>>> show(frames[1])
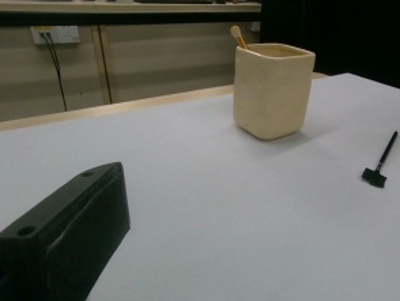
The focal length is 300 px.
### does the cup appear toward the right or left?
right

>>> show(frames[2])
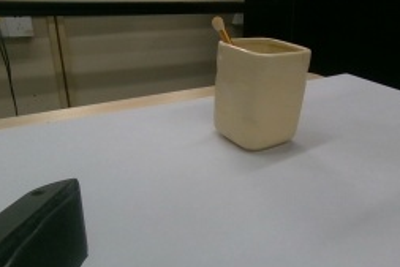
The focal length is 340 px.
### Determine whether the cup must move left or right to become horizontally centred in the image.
left

